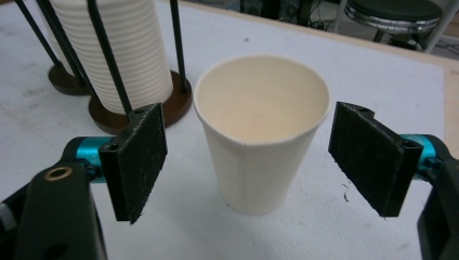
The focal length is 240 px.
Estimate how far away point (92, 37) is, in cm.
17.6
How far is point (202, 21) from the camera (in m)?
0.431
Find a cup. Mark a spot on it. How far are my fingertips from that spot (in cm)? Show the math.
Where the fingertips would meet: at (247, 143), depth: about 11.2 cm
Cup: at (262, 94), depth: about 15.4 cm
Ahead = object depth - fingertip depth = 15.4 - 11.2 = 4.2 cm
Right of the fingertips: about 1.3 cm
Down from the fingertips: about -2.9 cm
Straight-line distance = sqrt(ahead^2 + right^2 + down^2) = sqrt(4.2^2 + 1.3^2 + (-2.9)^2) = 5.3 cm
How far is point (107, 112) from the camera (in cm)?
23.1
